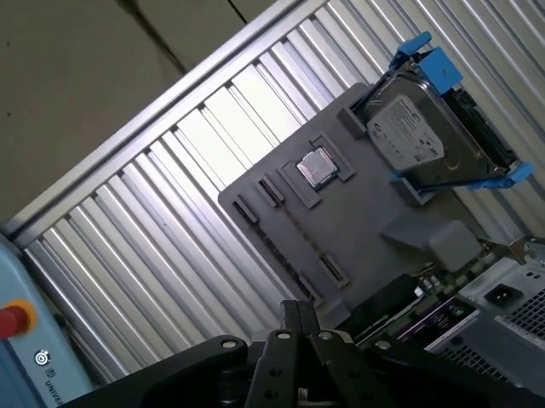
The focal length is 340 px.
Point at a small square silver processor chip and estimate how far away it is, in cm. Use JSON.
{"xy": [317, 166], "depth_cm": 35.7}
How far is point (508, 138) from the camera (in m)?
0.371
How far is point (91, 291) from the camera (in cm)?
38.2
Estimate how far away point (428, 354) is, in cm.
10.2
